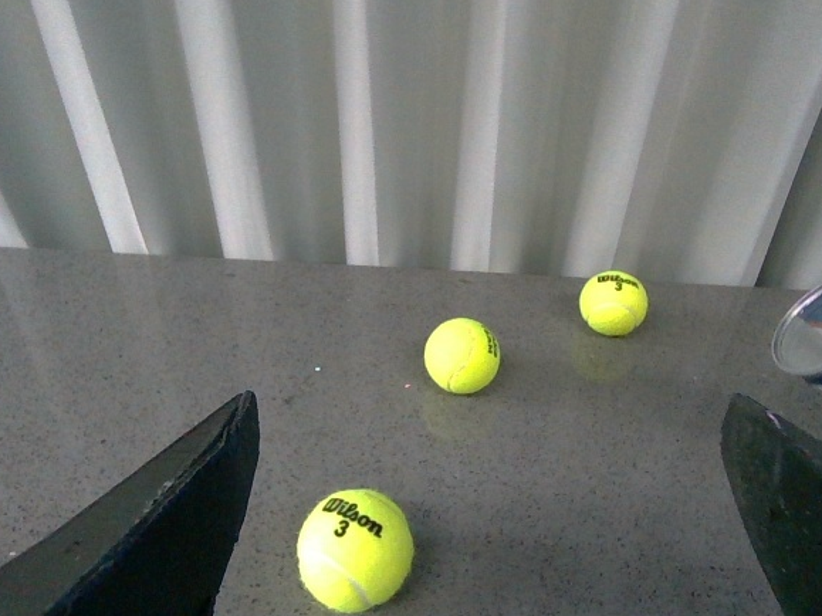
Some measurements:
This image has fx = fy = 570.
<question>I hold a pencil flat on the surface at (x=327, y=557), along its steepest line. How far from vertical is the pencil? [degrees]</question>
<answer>45°.</answer>
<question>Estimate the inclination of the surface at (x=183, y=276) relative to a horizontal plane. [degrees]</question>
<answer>0°.</answer>
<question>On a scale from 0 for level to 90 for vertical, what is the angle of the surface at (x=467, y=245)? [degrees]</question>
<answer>85°.</answer>
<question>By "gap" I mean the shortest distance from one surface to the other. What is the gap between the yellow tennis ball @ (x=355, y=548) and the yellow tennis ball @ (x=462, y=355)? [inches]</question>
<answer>6.0 in.</answer>
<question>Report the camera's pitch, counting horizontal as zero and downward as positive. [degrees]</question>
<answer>32°.</answer>
